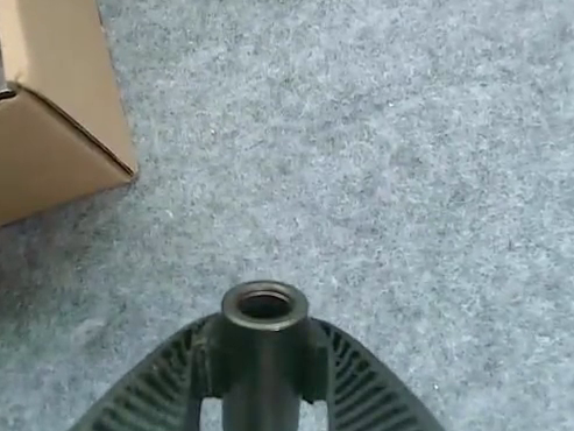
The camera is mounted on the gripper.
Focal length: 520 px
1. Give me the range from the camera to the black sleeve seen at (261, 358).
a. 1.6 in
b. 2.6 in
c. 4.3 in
c
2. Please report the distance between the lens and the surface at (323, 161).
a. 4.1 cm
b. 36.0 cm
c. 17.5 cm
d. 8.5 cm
c
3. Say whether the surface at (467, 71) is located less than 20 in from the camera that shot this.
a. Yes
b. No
a
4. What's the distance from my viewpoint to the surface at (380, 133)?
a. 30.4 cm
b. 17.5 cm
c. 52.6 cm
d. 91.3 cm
b
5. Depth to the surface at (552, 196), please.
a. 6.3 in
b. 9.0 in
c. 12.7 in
a
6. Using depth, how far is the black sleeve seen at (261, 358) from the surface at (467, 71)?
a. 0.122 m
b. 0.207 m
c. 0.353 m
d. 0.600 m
a
